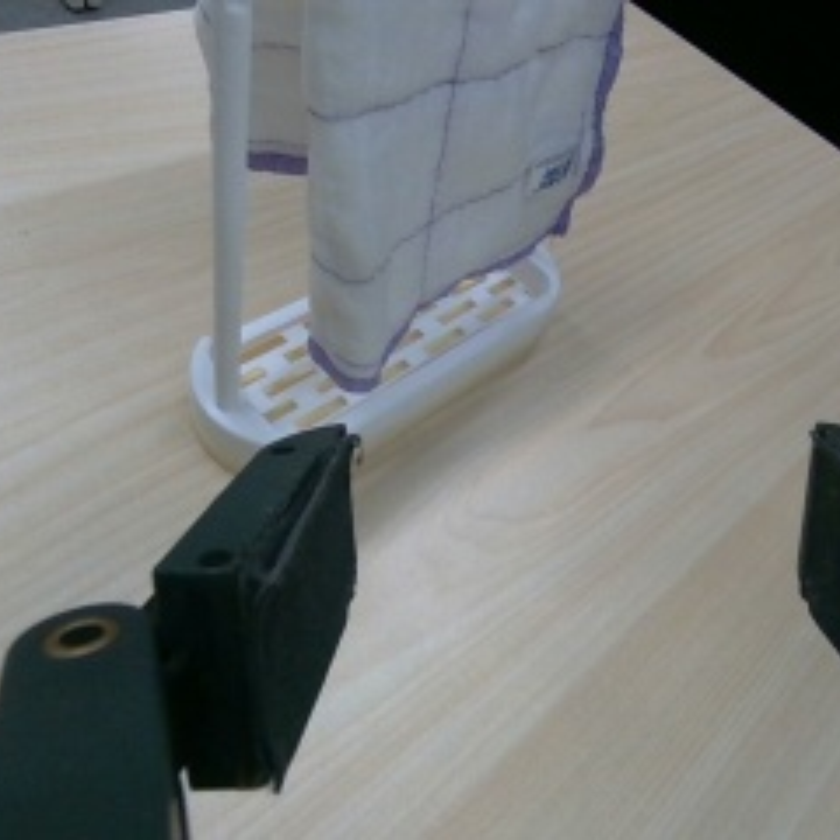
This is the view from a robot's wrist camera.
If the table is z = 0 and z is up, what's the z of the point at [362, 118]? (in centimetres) 13.8 cm
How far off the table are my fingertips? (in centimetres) 14.9 cm
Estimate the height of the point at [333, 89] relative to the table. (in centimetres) 14.5 cm
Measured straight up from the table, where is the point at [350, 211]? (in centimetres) 11.5 cm
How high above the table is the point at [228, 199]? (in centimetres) 11.4 cm
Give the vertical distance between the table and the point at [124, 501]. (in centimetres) 0.0 cm
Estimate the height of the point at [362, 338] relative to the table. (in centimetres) 7.3 cm
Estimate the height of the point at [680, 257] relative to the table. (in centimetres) 0.0 cm
